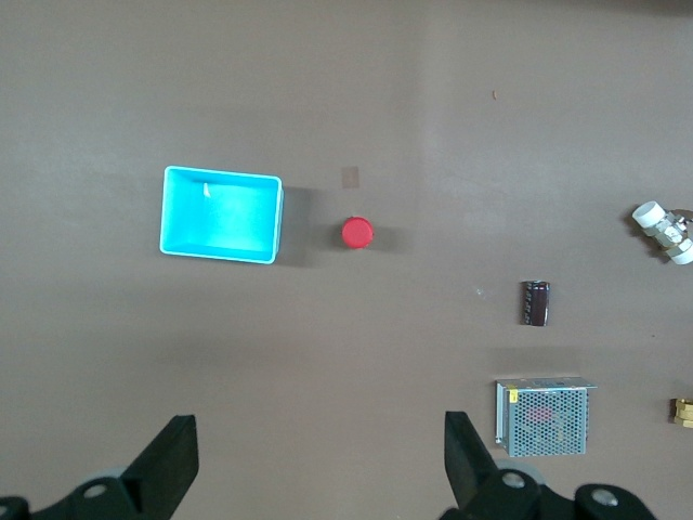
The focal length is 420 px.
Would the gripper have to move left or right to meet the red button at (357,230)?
right
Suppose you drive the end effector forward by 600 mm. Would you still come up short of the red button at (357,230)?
no
